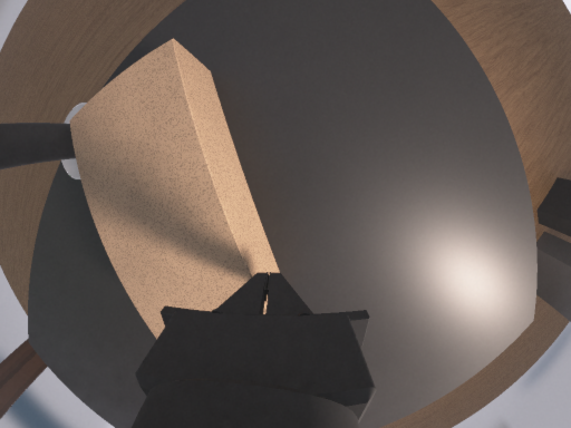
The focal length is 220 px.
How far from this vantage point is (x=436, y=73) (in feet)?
0.497

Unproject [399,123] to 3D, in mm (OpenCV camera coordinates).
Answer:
(100, -80, 168)

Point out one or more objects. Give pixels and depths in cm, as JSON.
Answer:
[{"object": "box", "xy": [168, 186], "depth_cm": 12.1}]

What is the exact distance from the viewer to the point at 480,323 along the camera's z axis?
0.717ft

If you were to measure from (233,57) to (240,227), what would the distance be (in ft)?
0.492

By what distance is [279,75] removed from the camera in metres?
0.164

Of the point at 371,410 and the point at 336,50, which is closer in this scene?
the point at 336,50

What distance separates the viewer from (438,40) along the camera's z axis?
5.55 inches

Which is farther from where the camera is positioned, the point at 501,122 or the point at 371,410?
the point at 371,410

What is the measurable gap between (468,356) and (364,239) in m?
0.331

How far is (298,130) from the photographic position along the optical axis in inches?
6.92

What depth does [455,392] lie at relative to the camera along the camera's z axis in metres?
1.295

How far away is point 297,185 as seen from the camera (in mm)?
187

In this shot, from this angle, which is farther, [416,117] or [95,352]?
[95,352]

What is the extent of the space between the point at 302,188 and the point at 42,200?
2.081m

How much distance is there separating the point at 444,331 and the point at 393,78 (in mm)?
311

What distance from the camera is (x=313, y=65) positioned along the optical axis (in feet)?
0.527

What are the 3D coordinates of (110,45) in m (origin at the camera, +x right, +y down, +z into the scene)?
(-1.006, -0.974, 0.745)
